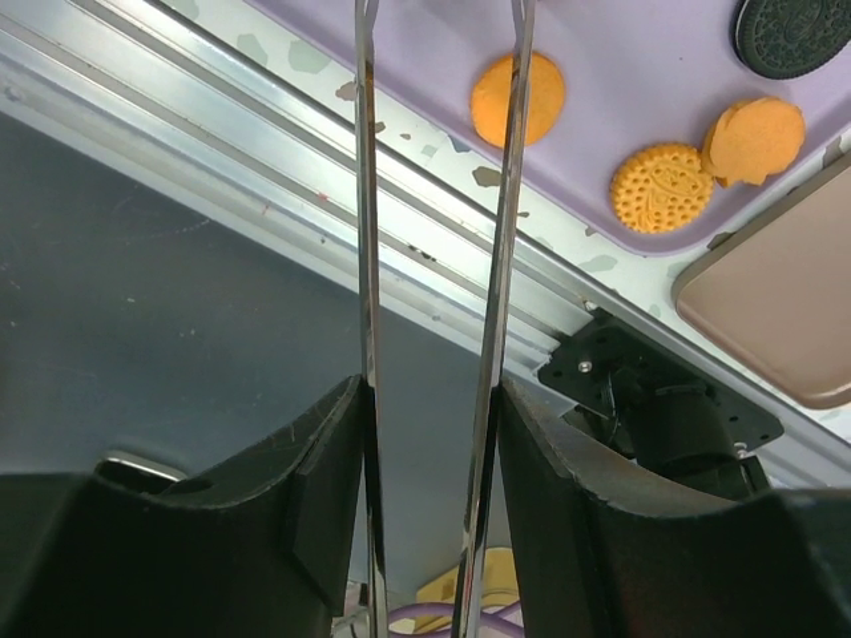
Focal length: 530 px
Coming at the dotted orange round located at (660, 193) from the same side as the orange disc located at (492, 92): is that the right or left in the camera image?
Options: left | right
left
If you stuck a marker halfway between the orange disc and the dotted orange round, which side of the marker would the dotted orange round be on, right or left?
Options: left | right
right
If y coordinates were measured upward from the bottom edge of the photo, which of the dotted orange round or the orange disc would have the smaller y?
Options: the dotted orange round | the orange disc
the dotted orange round
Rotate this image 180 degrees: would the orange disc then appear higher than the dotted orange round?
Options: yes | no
no
